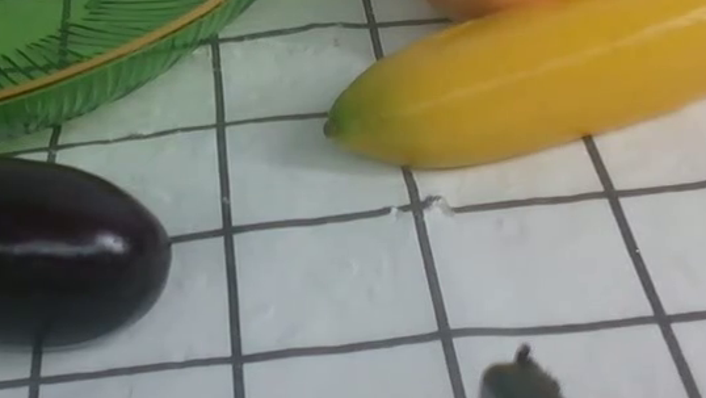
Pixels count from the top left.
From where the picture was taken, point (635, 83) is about 12 inches away.
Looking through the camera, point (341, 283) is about 12 inches away.
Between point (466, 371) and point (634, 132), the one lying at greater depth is point (634, 132).
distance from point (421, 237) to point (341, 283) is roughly 1 inch
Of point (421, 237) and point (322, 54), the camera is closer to point (421, 237).
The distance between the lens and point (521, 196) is 12 inches.
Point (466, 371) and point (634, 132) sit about 4 inches from each other.
